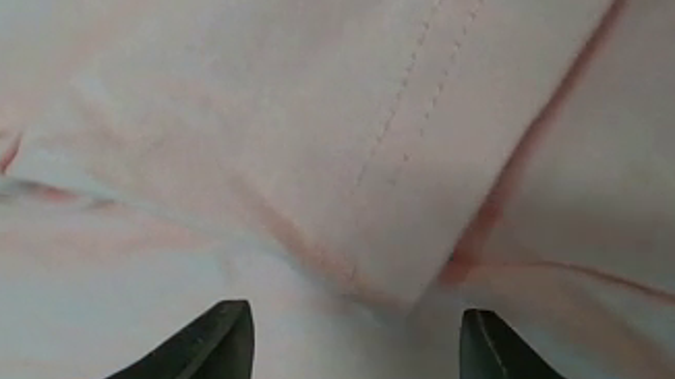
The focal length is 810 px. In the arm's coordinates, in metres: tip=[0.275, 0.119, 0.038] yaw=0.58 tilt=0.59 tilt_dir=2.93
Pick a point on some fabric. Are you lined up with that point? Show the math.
Fabric: pixel (123, 30)
Where the gripper would land: (372, 309)
Offset right in the picture ≈ -0.065 m
Offset up in the picture ≈ 0.044 m
Picture right, in the arm's axes = (cos(yaw), sin(yaw)) = (cos(0.58), sin(0.58)) = (0.836, 0.548)
Picture up, in the arm's axes = (-sin(yaw), cos(yaw)) = (-0.548, 0.836)
Move = offset right × picture right + offset up × picture up = -0.065 × (0.836, 0.548) + 0.044 × (-0.548, 0.836) = (-0.078, 0.001) m
Target = tip + move = (0.275, 0.119) + (-0.078, 0.001) = (0.197, 0.120) m
Distance to move = √((-0.078)² + 0.001²) = 0.078 m
Lined up (within 0.02 m)? 0.078 ≥ 0.02, so no
